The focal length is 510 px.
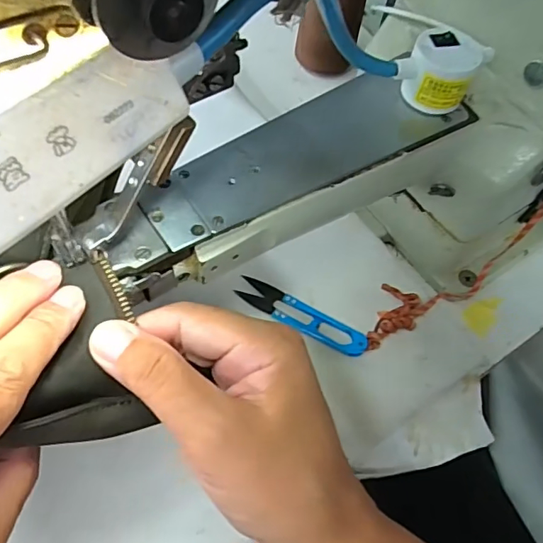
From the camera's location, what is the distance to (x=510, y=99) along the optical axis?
29.8 centimetres

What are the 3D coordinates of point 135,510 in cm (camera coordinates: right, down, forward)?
(-8.1, 14.2, 30.2)

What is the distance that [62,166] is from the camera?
11.4 cm

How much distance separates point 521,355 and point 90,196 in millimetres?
546

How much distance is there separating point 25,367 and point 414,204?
0.295 meters

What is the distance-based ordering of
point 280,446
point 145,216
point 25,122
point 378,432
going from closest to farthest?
1. point 25,122
2. point 280,446
3. point 145,216
4. point 378,432

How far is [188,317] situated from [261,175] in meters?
0.088

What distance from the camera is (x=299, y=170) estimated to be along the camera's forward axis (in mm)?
265

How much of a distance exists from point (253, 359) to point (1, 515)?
110 mm

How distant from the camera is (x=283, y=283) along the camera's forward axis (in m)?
0.382

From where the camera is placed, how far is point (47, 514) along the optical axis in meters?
0.295

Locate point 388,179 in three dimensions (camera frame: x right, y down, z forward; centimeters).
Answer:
(6.6, -5.2, 28.7)

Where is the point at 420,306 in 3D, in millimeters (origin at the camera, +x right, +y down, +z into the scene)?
(109, 26, 373)

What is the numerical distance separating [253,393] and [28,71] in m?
0.141

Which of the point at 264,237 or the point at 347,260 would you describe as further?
the point at 347,260

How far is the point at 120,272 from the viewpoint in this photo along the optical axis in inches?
8.99

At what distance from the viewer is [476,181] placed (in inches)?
12.83

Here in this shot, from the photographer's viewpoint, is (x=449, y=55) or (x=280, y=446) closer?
(x=280, y=446)

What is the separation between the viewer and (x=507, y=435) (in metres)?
0.676

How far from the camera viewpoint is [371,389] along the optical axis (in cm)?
34.3

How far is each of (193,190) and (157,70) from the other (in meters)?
0.127

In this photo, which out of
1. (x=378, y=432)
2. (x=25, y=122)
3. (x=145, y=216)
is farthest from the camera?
(x=378, y=432)

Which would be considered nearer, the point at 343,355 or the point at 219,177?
the point at 219,177
